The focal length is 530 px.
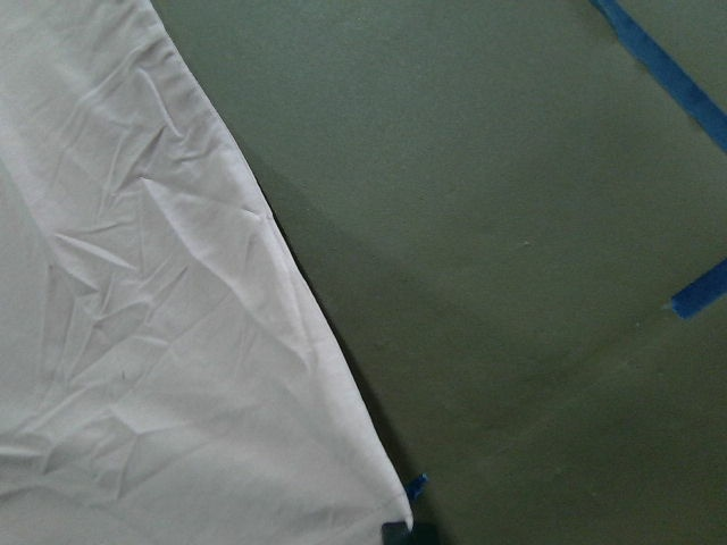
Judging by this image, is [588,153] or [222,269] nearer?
[588,153]

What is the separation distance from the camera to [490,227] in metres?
0.227

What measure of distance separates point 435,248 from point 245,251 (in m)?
0.090

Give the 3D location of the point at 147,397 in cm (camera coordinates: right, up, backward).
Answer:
(-10.5, -6.1, -25.4)

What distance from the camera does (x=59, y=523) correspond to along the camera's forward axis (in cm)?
25.7

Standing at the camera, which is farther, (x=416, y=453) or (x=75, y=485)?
(x=75, y=485)

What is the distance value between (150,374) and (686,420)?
0.234 meters

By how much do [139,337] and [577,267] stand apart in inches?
8.10

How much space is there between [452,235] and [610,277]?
0.217ft

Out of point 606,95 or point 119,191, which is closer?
point 606,95

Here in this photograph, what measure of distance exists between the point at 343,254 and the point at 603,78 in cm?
13.5

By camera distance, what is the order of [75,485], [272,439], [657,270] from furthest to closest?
[75,485]
[272,439]
[657,270]

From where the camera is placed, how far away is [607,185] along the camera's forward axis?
0.715 ft

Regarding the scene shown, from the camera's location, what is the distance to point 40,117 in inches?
11.23

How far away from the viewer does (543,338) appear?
0.217 meters

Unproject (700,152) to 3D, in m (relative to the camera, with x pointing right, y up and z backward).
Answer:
(0.135, 0.048, -0.211)

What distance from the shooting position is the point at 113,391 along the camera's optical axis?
0.258 meters

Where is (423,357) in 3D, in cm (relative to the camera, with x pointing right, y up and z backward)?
(2.5, -3.7, -22.7)

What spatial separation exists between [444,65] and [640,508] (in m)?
0.202

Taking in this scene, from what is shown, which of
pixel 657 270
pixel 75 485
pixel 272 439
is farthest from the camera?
pixel 75 485

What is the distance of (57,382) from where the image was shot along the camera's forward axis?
26.5cm

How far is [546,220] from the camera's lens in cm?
22.2

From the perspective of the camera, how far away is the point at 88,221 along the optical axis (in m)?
0.272
